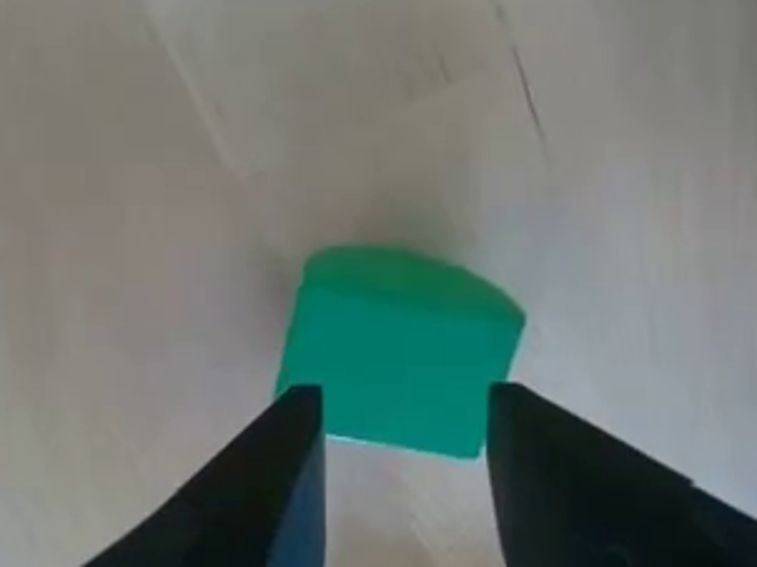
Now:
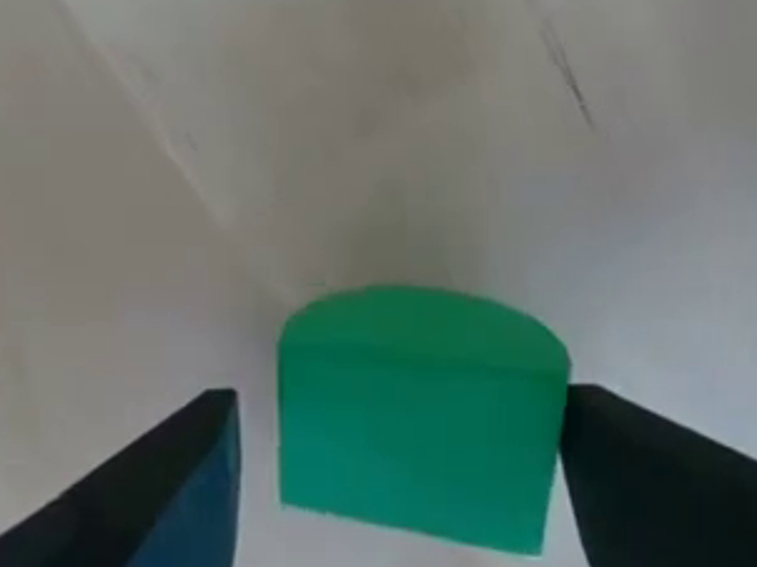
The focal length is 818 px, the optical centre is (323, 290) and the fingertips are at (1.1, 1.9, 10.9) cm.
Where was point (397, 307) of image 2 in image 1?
[386, 265]
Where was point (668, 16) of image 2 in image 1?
[606, 51]
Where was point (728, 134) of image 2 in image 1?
[642, 149]
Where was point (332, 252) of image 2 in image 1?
[326, 214]
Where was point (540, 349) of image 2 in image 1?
[497, 307]
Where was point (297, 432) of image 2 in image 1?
[300, 361]
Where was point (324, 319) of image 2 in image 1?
[329, 270]
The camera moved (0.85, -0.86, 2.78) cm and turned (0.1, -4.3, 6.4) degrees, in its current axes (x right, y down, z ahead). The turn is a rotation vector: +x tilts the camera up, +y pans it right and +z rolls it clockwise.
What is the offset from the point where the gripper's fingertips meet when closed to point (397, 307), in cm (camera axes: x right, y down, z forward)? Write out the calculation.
In image 1: (386, 265)
Lens distortion: small
Without the rotation = (386, 265) rotated by (-0.1, 4.3, -6.4) degrees = (445, 256)
Shift in y = 256 − 307 = -51 px
Pixels from centre = 256 − 290 = -34 px
Depth = (focal length × move down − pixels from centre × move ahead) / shift = (818 × (-0.86) − (-34) × 2.78) / (-51) = (-703.48 − (-94.52)) / (-51) = -608.96 / (-51) = 11.9 cm
Right of the camera = (x − centre x) × depth / focal length = (397 − 323) × 11.9 / 818 = 1.1 cm
Down from the camera = (y − centre y) × depth / focal length = (307 − 290) × 11.9 / 818 = 0.2 cm
From the fingertips = (right, down, depth) − fingertips = (1.1, 0.2, 11.9) − (1.1, 1.9, 10.9) = (0.0, -1.7, 1.0) cm
Between the fingers? maybe
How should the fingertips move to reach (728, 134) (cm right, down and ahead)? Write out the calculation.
In image 1: (642, 149)
Lens distortion: small
Without the rotation = (642, 149) rotated by (-0.1, 4.3, -6.4) degrees = (696, 107)
Shift in x = 696 − 728 = -32 px
Pixels from centre = 696 − 323 = 373 px
Depth = (focal length × move right − pixels from centre × move ahead) / shift = (818 × 0.85 − 373 × 2.78) / (-32) = (695.3 − 1036.94) / (-32) = -341.64 / (-32) = 10.7 cm
Right of the camera = (x − centre x) × depth / focal length = (728 − 323) × 10.7 / 818 = 5.3 cm
Down from the camera = (y − centre y) × depth / focal length = (134 − 290) × 10.7 / 818 = -2.0 cm
From the fingertips = (right, down, depth) − fingertips = (5.3, -2.0, 10.7) − (1.1, 1.9, 10.9) = (4.2, -3.9, -0.2) cm
Between the fingers? no
